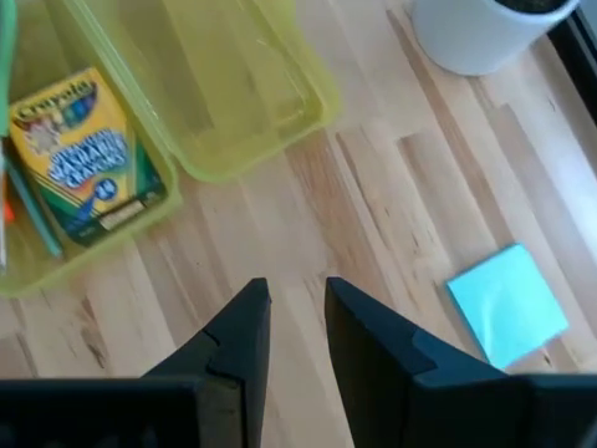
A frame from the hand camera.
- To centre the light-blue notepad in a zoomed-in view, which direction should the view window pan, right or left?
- Right
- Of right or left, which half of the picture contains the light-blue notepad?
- Right
